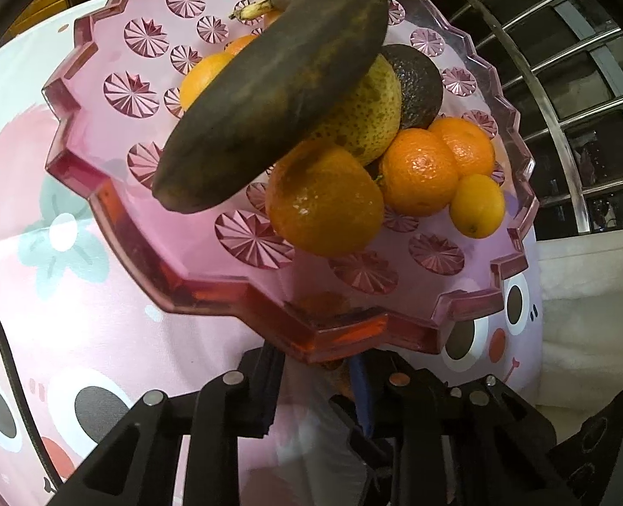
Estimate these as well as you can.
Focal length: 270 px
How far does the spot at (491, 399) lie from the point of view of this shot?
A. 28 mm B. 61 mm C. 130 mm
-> B
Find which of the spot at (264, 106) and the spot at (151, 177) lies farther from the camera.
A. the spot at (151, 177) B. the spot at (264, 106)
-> A
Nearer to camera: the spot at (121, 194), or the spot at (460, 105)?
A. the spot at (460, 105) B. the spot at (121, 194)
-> B
